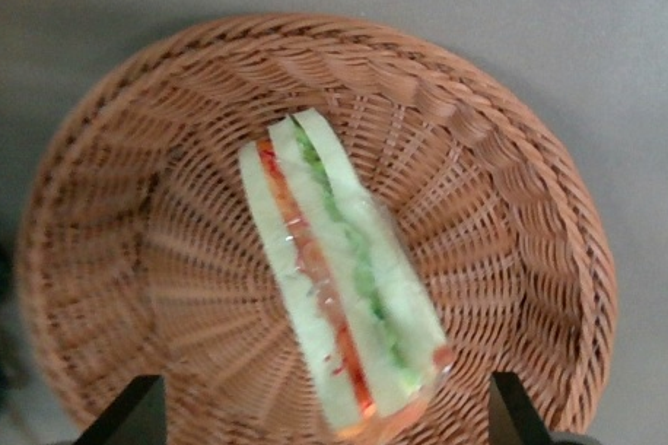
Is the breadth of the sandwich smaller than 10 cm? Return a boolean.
True
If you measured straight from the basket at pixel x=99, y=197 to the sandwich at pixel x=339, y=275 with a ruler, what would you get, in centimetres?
15.3 cm
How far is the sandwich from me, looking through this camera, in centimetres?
21.8 cm
